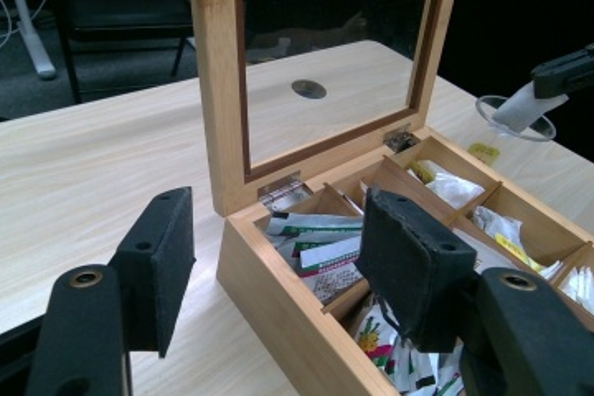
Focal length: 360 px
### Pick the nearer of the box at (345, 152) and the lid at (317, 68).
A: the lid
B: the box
A

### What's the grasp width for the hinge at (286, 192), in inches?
0.8 inches

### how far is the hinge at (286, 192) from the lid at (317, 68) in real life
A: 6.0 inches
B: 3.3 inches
B

